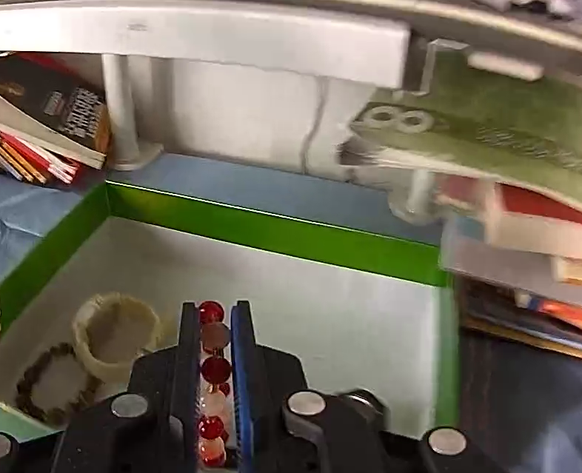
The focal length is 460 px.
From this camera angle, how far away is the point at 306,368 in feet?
1.016

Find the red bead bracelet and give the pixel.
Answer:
(214,371)

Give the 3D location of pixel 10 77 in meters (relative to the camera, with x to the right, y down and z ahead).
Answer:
(-0.318, -0.182, 0.428)

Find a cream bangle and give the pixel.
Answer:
[118, 331]

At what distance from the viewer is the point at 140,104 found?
548 mm

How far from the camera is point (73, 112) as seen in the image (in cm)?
46.7

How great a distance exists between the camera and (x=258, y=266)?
353 millimetres

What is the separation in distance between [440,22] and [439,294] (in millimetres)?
198

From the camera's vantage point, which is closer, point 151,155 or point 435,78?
point 435,78

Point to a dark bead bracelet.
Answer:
(55, 383)

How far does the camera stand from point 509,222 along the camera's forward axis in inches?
9.63

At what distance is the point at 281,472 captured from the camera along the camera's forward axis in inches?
2.67

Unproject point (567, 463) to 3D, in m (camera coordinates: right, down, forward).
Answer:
(0.194, 0.155, 0.241)

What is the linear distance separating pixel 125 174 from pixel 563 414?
495 millimetres

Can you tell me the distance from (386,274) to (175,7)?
0.233 metres

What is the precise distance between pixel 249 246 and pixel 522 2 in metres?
0.251

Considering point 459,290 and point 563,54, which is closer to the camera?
point 563,54

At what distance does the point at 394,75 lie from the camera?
182mm

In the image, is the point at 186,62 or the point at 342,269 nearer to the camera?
the point at 342,269

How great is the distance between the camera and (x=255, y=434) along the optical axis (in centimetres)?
7.4
